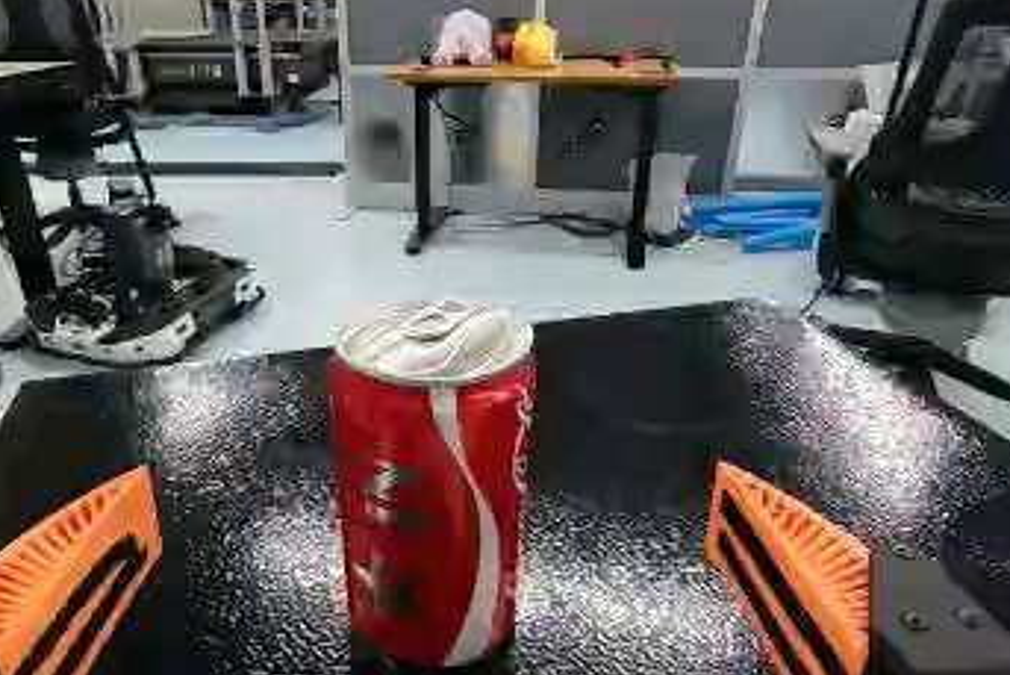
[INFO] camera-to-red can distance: 17.5 cm
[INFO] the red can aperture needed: 5.2 cm
